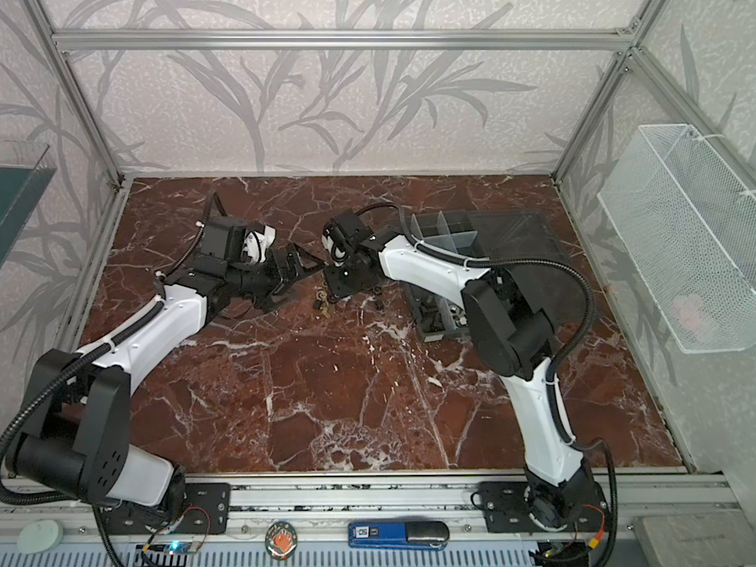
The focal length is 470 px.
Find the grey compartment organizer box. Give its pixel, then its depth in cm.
(449, 231), 105.5 cm
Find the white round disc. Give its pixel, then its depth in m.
(43, 536), 0.712 m
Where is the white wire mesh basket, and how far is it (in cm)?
(737, 275), 61.8 cm
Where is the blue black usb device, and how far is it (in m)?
(411, 534), 0.688 m
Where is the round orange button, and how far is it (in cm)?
(281, 537), 71.9 cm
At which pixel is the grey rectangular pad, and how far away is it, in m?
(699, 540), 0.698 m
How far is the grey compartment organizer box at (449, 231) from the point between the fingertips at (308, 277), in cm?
38.3
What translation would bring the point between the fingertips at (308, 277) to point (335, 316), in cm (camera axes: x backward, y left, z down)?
-13.3, -5.5, 10.0
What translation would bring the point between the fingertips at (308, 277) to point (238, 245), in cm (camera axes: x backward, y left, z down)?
13.3, 10.6, -6.7
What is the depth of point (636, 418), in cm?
85.1
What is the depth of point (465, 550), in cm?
72.0
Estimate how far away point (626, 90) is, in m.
1.035
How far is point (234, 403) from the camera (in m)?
0.864
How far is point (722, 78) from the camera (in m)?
0.793
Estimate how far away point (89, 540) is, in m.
0.728
